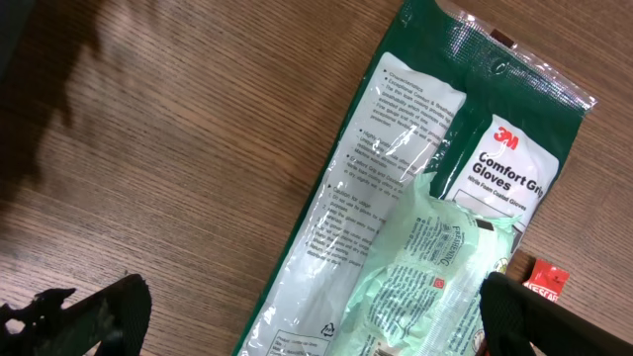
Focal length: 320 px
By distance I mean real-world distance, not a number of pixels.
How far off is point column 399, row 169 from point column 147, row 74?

14.4 cm.

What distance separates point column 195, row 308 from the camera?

18.0 cm.

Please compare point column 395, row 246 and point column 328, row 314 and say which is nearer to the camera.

Point column 395, row 246.

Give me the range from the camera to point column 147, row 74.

16.6 cm.

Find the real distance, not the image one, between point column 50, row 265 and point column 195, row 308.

7.8 cm.

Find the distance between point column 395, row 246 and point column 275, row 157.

7.9 cm.

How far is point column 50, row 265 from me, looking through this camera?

16.8 cm.

